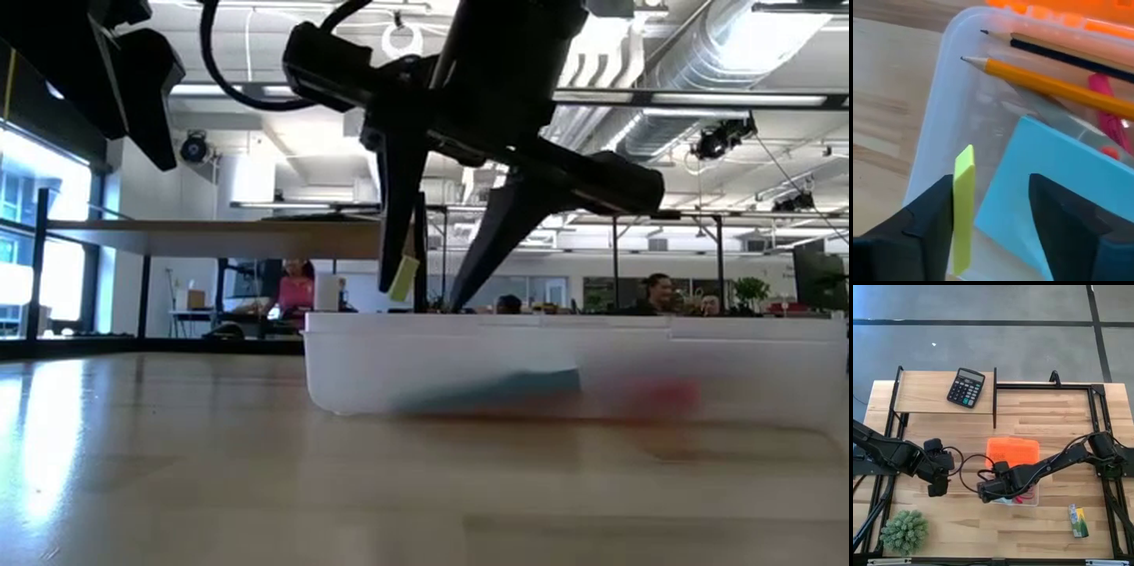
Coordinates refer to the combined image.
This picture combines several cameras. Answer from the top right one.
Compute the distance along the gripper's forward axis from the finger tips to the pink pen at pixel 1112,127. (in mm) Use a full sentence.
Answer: The approach depth from the fingertips to the pink pen at pixel 1112,127 is about 24mm.
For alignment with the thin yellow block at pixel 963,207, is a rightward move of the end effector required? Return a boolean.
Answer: False
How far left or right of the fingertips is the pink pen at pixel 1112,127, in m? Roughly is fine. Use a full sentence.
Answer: Relative to the jaws, the side-to-side position of the pink pen at pixel 1112,127 is 0.06m to the right.
